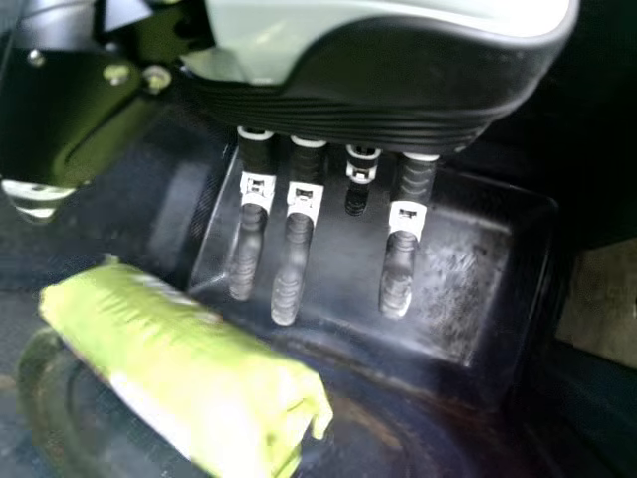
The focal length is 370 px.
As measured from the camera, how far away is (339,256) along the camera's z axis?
1.100ft

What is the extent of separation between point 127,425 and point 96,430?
0.016 m

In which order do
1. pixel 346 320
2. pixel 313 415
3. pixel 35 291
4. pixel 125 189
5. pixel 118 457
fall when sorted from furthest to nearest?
pixel 346 320 > pixel 125 189 > pixel 35 291 > pixel 313 415 > pixel 118 457

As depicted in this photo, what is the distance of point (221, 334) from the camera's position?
13.2 cm

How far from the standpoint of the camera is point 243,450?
0.333 ft

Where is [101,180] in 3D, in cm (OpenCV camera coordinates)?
(-16.7, -2.5, 22.9)

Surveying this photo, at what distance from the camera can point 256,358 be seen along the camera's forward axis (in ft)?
0.406

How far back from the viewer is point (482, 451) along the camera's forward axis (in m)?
0.174

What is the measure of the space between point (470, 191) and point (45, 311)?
31.9 centimetres

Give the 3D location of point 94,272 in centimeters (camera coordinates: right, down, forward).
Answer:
(-11.8, 2.8, 15.5)

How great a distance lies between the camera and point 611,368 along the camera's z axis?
116 millimetres

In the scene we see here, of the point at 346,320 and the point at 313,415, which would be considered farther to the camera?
the point at 346,320

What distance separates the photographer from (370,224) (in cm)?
33.2

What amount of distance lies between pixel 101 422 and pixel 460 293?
275 mm

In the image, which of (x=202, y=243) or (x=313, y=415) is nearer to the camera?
(x=313, y=415)

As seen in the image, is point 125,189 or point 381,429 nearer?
point 381,429

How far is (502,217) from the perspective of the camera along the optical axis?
0.295 m

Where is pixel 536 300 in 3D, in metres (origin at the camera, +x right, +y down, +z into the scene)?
(0.158, 0.066, 0.251)

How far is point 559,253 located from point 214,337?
23.5 cm

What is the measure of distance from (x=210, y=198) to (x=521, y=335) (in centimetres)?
30.1

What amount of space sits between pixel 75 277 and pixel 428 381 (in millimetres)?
261

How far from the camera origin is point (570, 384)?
0.149m

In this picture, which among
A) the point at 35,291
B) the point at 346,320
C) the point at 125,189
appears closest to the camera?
the point at 35,291
